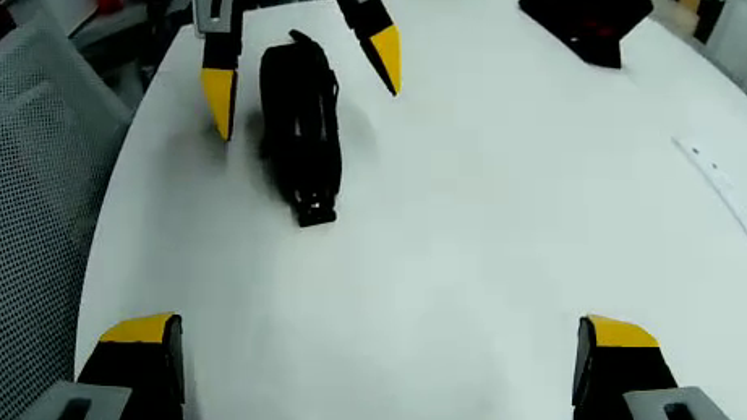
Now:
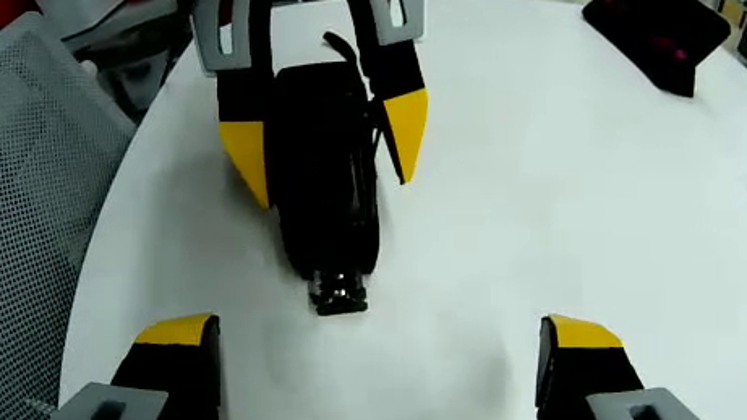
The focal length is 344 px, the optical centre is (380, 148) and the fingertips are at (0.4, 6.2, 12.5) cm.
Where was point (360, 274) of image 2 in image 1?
[329, 193]
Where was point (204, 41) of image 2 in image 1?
[201, 11]
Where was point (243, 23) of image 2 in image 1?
[229, 1]
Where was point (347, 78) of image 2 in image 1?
[313, 51]
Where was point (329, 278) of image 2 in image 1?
[306, 195]
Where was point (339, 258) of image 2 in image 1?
[312, 179]
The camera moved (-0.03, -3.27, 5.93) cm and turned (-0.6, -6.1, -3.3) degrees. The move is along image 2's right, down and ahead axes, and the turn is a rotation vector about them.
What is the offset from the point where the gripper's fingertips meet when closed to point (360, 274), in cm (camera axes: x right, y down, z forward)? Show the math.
In image 1: (329, 193)
Lens distortion: small
With the camera's turn undone = (329, 193) rotated by (0.6, 6.1, 3.3) degrees = (364, 187)
Shift in y = 187 − 274 = -87 px
Pixels from centre = 187 − 148 = 39 px
Depth = (focal length × move down − pixels from centre × move ahead) / shift = (344 × (-3.27) − 39 × 5.93) / (-87) = (-1124.88 − 231.27) / (-87) = -1356.15 / (-87) = 15.6 cm
Right of the camera ≈ -0.9 cm
Down from the camera ≈ 6.0 cm
From the fingertips = (right, down, depth) − fingertips = (-0.9, 6.0, 15.6) − (0.4, 6.2, 12.5) = (-1.3, -0.2, 3.1) cm
Would closing now pinch that exact spot? no
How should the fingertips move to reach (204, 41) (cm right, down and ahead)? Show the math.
In image 1: (201, 11)
Lens distortion: too large to triangulate
Depth ≈ 13.3 cm
Right of the camera ≈ -7.8 cm
Down from the camera ≈ -4.7 cm
From the fingertips = (right, down, depth) − fingertips = (-7.8, -4.7, 13.3) − (0.4, 6.2, 12.5) = (-8.2, -10.9, 0.8) cm
Would closing now pinch that exact spot? no
